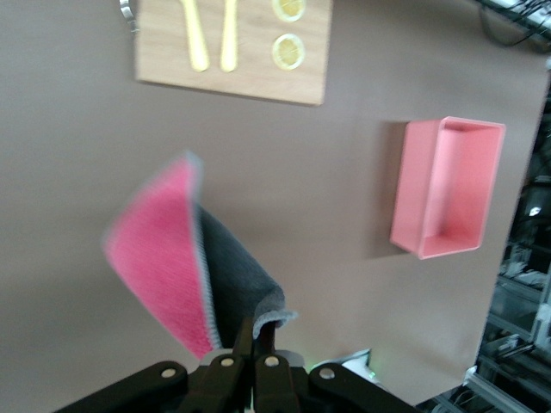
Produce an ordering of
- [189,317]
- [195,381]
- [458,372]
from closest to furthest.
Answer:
[195,381] → [189,317] → [458,372]

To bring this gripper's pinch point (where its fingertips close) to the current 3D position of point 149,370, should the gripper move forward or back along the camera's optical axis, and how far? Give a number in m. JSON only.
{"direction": "back", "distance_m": 0.053}

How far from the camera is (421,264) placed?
953 millimetres

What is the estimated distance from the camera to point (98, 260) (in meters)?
0.54

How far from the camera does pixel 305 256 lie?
2.426ft

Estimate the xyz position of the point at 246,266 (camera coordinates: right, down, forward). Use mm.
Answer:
(-18, 31, 187)

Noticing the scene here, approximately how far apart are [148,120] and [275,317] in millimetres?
467

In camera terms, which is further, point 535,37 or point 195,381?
point 535,37

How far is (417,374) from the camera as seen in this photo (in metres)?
1.07

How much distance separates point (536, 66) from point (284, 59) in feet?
2.95

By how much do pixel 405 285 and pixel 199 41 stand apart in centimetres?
79.6

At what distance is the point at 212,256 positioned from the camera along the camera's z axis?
193 millimetres

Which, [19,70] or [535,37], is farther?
[535,37]

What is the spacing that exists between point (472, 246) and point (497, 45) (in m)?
0.55

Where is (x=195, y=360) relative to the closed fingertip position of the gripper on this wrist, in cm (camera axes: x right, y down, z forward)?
(-15.4, 23.7, 49.8)

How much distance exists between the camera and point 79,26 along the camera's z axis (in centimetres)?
45.7

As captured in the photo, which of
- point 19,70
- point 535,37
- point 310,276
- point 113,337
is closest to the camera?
point 19,70

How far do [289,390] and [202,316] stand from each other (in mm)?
76

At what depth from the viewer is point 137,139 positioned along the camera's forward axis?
0.53 metres

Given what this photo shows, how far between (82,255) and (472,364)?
1369 mm

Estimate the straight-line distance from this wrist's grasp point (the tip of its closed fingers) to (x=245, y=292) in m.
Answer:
0.03

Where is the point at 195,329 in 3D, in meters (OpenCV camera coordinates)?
(-0.040, 0.058, 0.161)

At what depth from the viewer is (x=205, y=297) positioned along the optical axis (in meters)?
0.17

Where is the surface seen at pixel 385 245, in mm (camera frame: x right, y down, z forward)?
(276, 92, 861)

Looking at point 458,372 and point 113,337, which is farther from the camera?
point 458,372

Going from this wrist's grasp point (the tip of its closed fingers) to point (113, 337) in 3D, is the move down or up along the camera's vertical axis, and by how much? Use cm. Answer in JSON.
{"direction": "down", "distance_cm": 15.9}

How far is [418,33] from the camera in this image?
756mm
